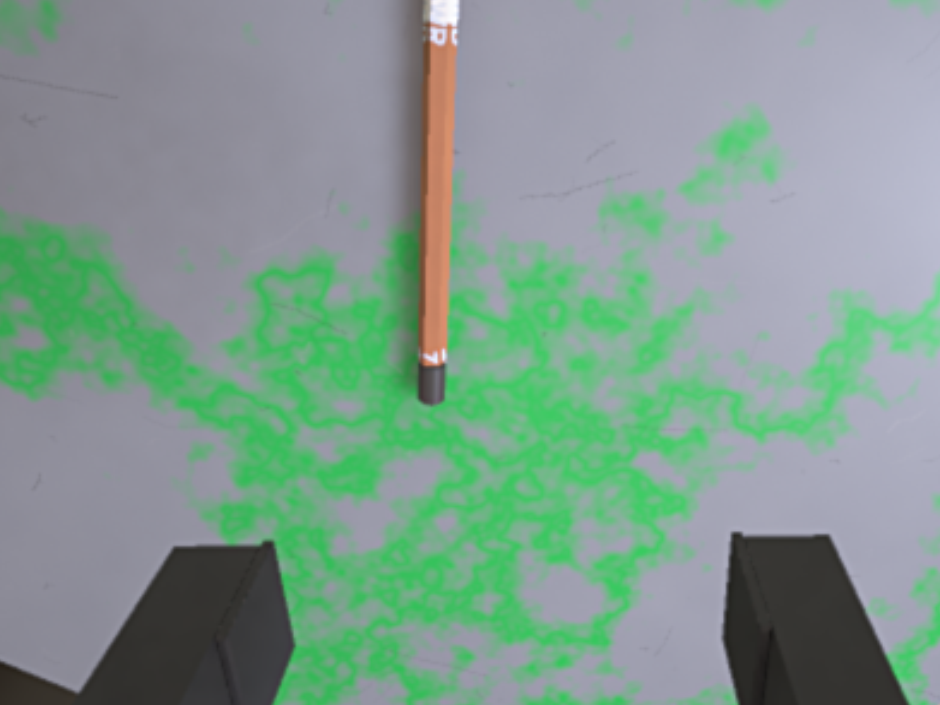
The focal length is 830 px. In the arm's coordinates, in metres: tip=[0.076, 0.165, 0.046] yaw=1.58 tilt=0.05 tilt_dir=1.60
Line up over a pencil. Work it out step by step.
Pencil: at (436, 147)
Where the gripper would land: (506, 318)
Offset right in the picture ≈ -0.015 m
Offset up in the picture ≈ 0.049 m
Picture right, in the arm's axes = (cos(yaw), sin(yaw)) = (cos(1.58), sin(1.58)) = (-0.009, 1.000)
Picture up, in the arm's axes = (-sin(yaw), cos(yaw)) = (-1.000, -0.009)
Move = offset right × picture right + offset up × picture up = -0.015 × (-0.009, 1.000) + 0.049 × (-1.000, -0.009) = (-0.049, -0.015) m
Goal = tip + move = (0.076, 0.165) + (-0.049, -0.015) = (0.027, 0.150) m
Distance to move = √((-0.049)² + (-0.015)²) = 0.051 m
Lined up to begin with (within 0.02 m)? 0.051 ≥ 0.02, so no
